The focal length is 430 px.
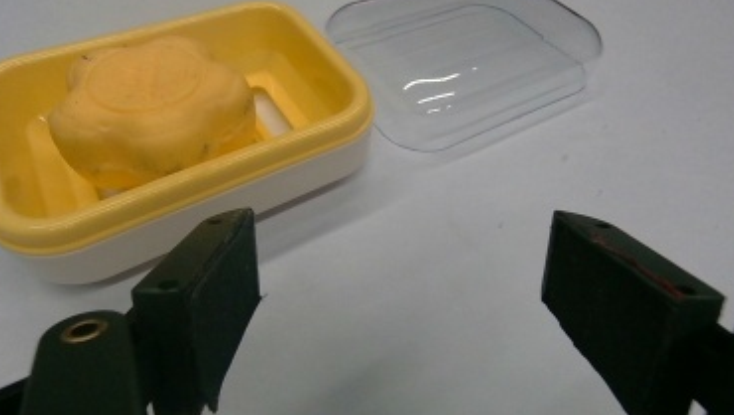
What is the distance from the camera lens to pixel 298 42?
189 millimetres

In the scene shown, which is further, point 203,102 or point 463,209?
point 463,209

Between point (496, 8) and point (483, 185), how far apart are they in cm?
15.1

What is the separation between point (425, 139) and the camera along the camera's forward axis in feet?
0.655

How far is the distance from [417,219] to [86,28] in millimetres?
212

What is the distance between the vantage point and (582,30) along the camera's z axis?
0.268m

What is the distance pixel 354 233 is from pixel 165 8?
0.622 feet

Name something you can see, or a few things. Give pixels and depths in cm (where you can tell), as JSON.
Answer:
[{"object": "clear plastic lid", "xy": [465, 58]}, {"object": "yellow soap dish", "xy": [326, 74], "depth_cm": 17.6}, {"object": "orange flower-shaped soap", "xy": [151, 98], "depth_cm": 13.6}]

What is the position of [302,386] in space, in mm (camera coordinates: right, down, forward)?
(-20, 55, 131)

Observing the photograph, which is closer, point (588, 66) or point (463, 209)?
point (463, 209)

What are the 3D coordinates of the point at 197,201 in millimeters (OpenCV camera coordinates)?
(-53, -2, 134)

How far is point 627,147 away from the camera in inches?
8.17

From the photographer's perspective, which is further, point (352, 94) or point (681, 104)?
point (681, 104)

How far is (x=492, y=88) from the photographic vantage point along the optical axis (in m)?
0.226

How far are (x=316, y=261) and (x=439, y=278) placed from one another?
0.149 ft

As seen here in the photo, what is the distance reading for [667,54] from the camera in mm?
259

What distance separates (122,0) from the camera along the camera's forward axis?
0.827 feet

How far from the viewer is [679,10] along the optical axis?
0.292 metres
